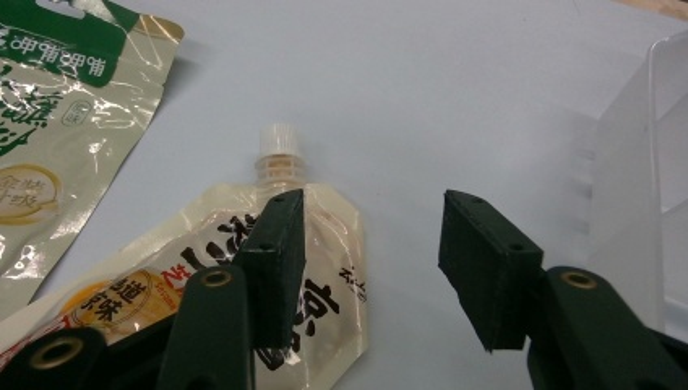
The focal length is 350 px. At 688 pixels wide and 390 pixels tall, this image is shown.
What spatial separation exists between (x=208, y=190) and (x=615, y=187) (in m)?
0.184

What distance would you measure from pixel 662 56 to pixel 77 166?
280 millimetres

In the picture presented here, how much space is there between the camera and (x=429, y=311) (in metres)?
0.141

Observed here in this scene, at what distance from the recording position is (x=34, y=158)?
0.156 metres

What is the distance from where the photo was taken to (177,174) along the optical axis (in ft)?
0.554

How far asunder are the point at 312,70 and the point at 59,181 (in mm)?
142

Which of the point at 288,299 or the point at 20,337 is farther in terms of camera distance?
the point at 20,337

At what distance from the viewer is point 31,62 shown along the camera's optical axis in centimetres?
18.3

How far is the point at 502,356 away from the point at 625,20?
29.0 centimetres

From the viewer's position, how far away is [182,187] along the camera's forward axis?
16.5 cm

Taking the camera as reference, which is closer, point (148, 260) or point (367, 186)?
point (148, 260)

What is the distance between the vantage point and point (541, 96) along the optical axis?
216 millimetres

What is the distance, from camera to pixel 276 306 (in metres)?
0.072

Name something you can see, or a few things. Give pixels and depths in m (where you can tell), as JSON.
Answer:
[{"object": "clear plastic bin", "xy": [649, 163]}, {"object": "beige spout pouch", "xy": [210, 233], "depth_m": 0.151}]

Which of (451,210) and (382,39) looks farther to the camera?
(382,39)

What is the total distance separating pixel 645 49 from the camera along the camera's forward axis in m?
0.253

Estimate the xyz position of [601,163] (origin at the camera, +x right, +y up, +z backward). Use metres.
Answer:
(0.132, 0.016, -0.179)

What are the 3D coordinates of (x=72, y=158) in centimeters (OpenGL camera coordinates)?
(-12.7, 1.7, -16.4)
